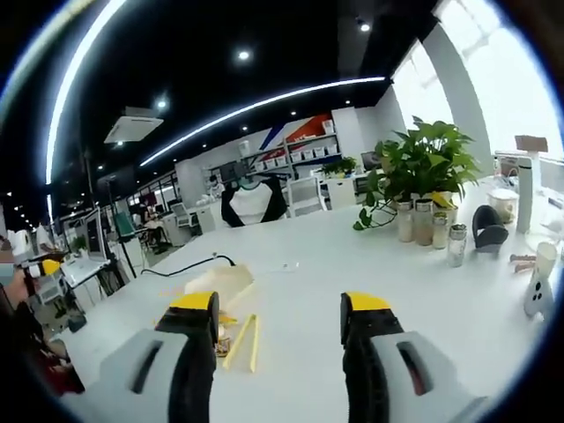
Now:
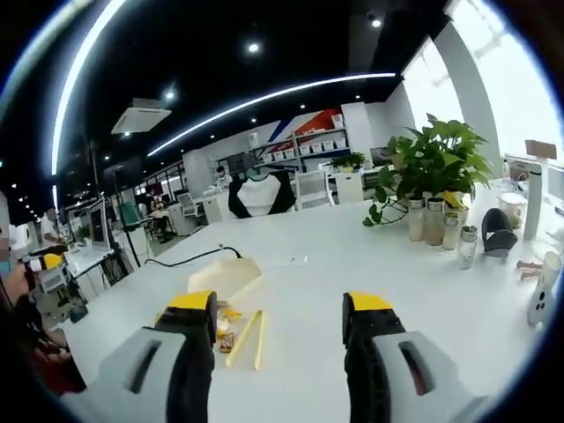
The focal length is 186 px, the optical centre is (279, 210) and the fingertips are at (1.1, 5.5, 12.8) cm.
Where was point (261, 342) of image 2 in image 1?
[256, 346]
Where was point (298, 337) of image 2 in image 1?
[291, 339]
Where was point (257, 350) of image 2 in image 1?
[252, 354]
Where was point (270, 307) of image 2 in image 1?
[264, 311]
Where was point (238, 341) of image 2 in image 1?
[233, 345]
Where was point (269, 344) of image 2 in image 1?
[263, 347]
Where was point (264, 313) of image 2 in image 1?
[258, 317]
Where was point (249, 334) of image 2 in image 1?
[244, 338]
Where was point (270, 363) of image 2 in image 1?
[264, 366]
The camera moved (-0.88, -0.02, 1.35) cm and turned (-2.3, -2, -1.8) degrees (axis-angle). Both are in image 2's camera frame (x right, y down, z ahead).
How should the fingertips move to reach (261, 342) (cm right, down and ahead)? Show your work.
Same point in image 1: (256, 346)
Lens distortion: too large to triangulate
Depth by eye ≈ 24.9 cm
Right of the camera ≈ -3.0 cm
Down from the camera ≈ 21.8 cm
Offset = (right, down, depth) - fingertips = (-3.0, 21.8, 24.9) - (1.1, 5.5, 12.8) = (-4.1, 16.3, 12.1) cm
Between the fingers? no
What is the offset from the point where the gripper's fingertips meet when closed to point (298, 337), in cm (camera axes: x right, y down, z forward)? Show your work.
Same point in image 1: (291, 339)
Lens distortion: too large to triangulate
Depth by eye ≈ 25.3 cm
Right of the camera ≈ 3.1 cm
Down from the camera ≈ 20.9 cm
Offset = (right, down, depth) - fingertips = (3.1, 20.9, 25.3) - (1.1, 5.5, 12.8) = (2.0, 15.4, 12.5) cm
Between the fingers? no
